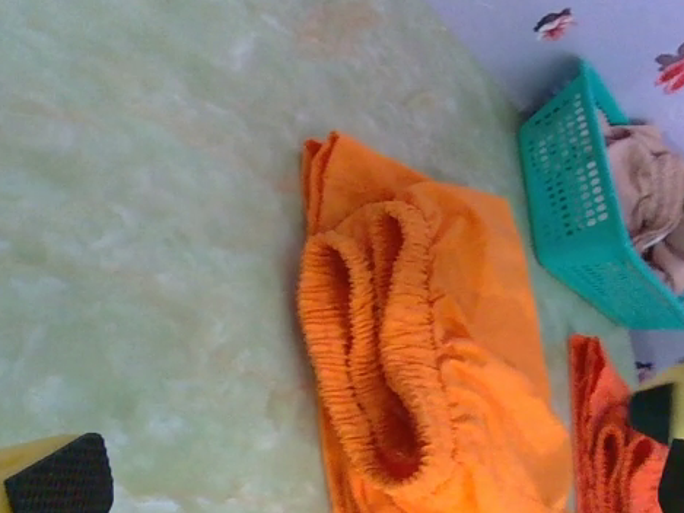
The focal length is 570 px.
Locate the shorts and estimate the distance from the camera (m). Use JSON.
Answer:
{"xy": [420, 382], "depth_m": 0.310}

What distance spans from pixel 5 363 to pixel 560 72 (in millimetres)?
659

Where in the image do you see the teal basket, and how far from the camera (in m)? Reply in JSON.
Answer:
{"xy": [595, 214], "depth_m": 0.563}

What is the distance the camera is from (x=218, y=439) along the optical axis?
26.2cm

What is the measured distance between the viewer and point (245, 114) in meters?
0.341

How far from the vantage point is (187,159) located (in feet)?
0.978

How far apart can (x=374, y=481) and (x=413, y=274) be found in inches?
4.56

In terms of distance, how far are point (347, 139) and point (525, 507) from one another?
0.259m

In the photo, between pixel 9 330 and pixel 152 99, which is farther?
pixel 152 99

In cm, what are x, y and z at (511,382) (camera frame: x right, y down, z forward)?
(11.1, 8.3, 37.0)

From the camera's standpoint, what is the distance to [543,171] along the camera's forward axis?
25.19 inches

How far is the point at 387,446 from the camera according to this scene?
29.3cm

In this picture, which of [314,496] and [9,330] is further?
[314,496]

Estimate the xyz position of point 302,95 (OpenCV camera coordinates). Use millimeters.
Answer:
(-26, -109, 390)

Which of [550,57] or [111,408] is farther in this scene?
[550,57]

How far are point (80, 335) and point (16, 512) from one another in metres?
0.168

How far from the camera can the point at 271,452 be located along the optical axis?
0.282 meters

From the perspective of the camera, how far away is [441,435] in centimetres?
29.5

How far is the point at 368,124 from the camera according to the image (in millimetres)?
442
